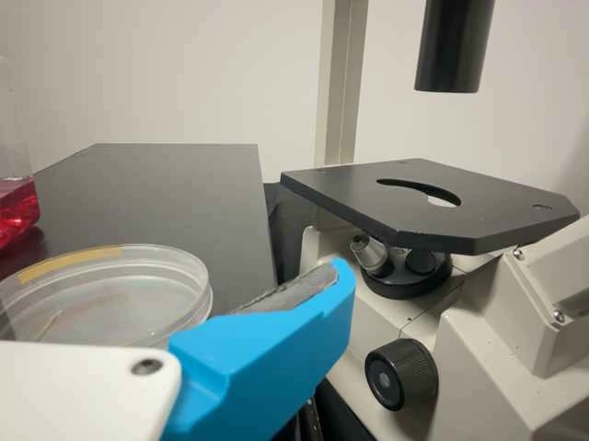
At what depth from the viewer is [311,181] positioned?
0.342m

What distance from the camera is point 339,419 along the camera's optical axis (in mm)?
327

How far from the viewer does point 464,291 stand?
0.923 ft

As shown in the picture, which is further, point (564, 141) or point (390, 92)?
point (390, 92)

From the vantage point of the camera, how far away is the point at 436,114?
1046 millimetres

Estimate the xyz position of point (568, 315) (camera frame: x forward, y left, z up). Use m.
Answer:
(0.235, -0.158, -0.056)

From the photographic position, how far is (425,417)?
0.287 meters

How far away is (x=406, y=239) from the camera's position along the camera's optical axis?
244 millimetres

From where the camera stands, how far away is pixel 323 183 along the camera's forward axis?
13.43 inches

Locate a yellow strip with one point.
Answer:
(69, 262)

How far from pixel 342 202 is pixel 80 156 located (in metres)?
0.407

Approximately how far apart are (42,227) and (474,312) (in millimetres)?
313

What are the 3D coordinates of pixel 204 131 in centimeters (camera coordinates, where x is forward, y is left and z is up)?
(101.5, 22.9, 22.3)

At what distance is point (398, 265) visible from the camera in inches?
13.07

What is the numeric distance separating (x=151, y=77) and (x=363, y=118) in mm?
527

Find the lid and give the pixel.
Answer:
(97, 277)

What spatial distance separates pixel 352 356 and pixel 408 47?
0.847m

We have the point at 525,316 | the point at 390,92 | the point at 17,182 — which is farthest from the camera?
the point at 390,92
